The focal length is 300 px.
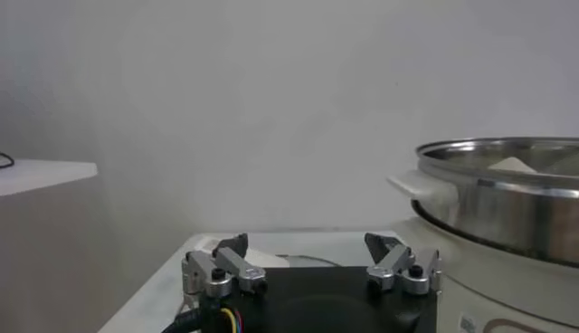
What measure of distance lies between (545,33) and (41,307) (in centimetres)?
137.1

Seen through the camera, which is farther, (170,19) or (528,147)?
(170,19)

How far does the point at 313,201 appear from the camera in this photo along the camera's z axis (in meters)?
0.68

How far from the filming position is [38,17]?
2.063 ft

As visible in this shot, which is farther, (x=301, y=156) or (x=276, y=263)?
(x=301, y=156)

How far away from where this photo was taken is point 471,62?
58.9 centimetres

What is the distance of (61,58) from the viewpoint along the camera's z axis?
646 millimetres

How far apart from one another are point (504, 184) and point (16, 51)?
92.3cm

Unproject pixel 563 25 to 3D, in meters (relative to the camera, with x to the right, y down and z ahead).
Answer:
(0.515, -0.272, 0.561)

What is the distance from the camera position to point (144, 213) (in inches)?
28.47

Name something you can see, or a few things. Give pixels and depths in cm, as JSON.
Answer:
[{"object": "steamer", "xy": [507, 195], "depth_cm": 24.6}]

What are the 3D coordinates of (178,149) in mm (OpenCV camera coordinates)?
(-260, -45, 678)

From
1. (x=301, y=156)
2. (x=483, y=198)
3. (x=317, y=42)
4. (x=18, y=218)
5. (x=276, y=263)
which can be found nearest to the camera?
(x=483, y=198)

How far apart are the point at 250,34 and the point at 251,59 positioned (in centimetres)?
4.8

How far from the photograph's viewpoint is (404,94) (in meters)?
0.61

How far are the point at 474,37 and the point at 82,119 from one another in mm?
857

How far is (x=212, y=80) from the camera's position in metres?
0.64

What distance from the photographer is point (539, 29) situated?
56.5 centimetres
